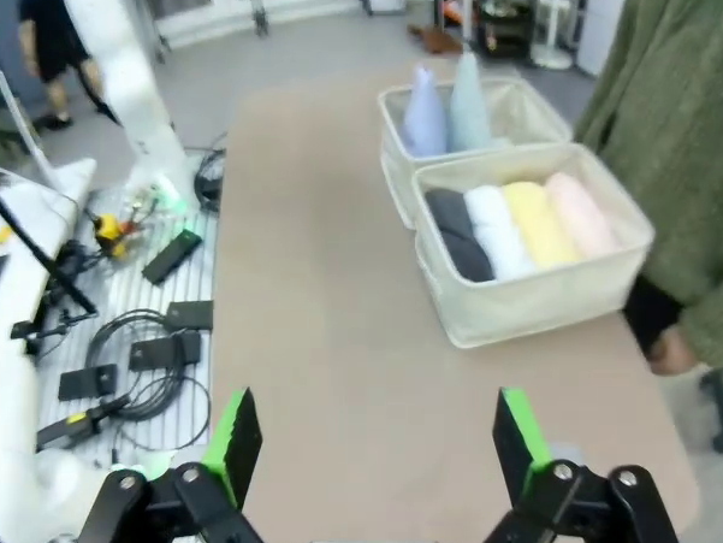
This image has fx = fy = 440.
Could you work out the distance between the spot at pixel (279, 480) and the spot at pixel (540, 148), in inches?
22.9 in
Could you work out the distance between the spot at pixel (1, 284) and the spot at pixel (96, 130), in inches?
113.8 in
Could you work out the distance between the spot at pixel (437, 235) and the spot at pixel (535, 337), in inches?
8.0 in
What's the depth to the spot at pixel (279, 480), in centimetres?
47.6 cm
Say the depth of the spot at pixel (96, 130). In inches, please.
121.4 in
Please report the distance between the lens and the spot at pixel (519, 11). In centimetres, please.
262.7 cm
